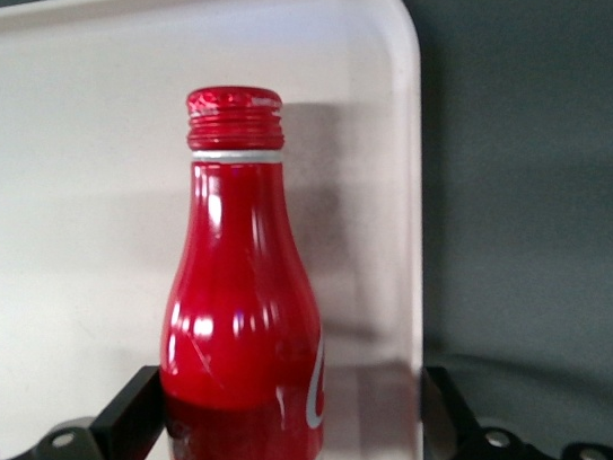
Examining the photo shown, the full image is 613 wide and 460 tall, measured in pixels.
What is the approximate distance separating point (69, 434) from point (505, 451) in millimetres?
96

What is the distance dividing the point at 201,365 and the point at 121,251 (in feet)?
0.259

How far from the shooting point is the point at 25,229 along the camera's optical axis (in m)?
0.190

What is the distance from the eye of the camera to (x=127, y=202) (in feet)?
0.575

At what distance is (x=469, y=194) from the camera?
14.6 centimetres

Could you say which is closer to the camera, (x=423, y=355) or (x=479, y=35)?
(x=479, y=35)

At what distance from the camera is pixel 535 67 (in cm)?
13.5

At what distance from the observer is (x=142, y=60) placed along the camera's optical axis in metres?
0.166

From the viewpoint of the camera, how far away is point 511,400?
0.152 meters

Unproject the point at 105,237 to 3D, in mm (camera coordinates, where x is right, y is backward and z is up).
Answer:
(-83, -180, -3)

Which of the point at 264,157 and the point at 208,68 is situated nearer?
the point at 264,157

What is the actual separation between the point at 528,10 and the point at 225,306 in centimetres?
13.0

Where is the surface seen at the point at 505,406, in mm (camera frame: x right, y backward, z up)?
(71, -153, -63)

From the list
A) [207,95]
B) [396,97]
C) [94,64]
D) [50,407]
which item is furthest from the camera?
[50,407]

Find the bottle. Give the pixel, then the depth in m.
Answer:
(243,325), 0.121 m

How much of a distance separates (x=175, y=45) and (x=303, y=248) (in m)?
0.090

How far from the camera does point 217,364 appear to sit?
0.121 meters

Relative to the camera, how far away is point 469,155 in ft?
0.474
